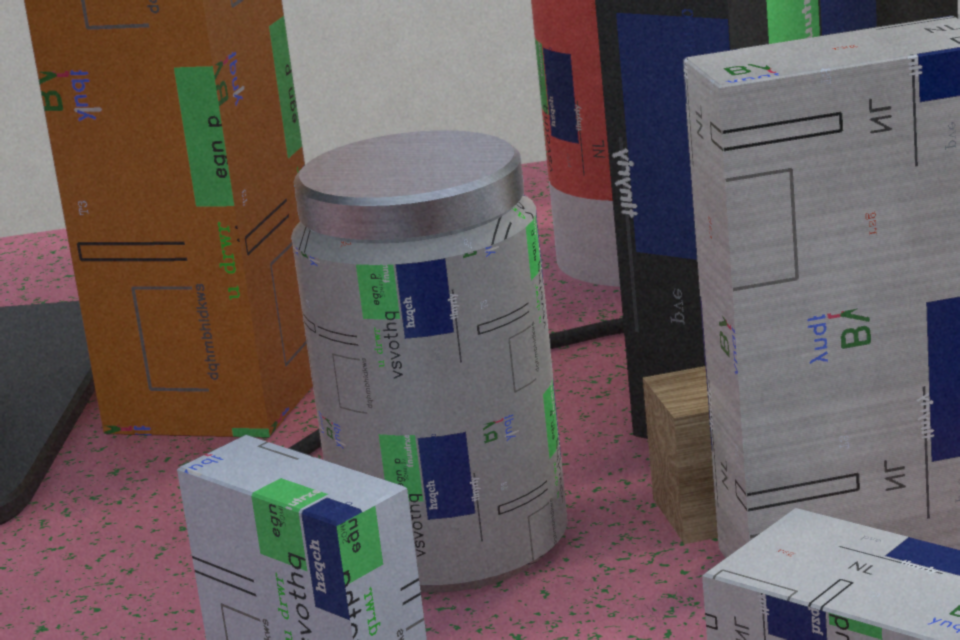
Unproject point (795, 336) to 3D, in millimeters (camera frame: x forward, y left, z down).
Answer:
(655, -95, 5)

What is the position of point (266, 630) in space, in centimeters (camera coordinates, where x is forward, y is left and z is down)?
(62.4, 6.1, 8.9)

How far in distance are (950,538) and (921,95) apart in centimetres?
14.7

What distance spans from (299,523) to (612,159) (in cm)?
22.8

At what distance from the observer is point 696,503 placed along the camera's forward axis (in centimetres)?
72.0

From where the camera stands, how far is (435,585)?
0.704m

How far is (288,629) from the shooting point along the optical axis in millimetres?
616

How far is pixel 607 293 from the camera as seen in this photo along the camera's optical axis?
0.951m

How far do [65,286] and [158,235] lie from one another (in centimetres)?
22.9

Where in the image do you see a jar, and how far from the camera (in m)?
(435, 344), 0.673 m

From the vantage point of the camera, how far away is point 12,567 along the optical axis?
762 mm

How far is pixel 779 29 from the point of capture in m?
0.750

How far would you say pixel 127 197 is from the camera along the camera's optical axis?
819 mm

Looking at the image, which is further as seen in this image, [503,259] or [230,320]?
[230,320]

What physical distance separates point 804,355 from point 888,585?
8.6cm

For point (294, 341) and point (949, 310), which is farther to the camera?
point (294, 341)

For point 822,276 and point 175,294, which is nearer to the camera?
point 822,276

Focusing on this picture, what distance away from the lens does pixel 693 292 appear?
768 mm
